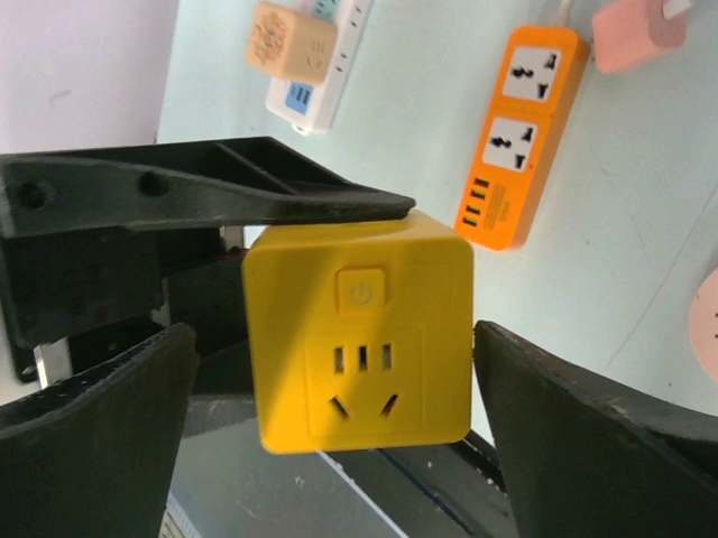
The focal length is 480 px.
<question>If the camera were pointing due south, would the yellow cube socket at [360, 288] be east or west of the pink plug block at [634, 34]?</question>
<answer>East.</answer>
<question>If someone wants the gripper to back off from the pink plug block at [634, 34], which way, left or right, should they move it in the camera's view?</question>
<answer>Left.</answer>
